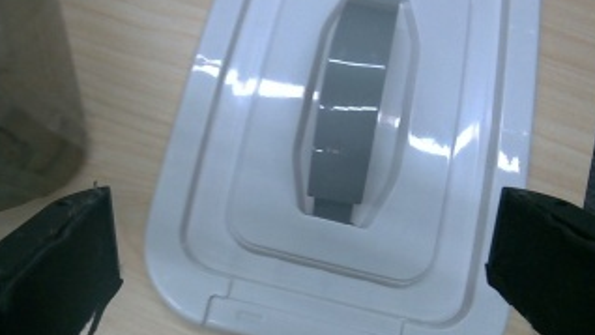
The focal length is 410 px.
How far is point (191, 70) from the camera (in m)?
0.21
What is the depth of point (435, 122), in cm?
20.9
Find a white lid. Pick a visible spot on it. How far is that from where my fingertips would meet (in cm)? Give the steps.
Where the fingertips would meet: at (299, 197), depth ≈ 11.2 cm
White lid: at (367, 294), depth ≈ 19.0 cm
Forward = object depth - fingertip depth = 19.0 - 11.2 = 7.8 cm
Right of the fingertips ≈ 3.8 cm
Down from the fingertips ≈ 5.0 cm
Straight-line distance = √(forward² + right² + down²) = √(7.8² + 3.8² + 5.0²) = 10.0 cm
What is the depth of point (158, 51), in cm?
22.0
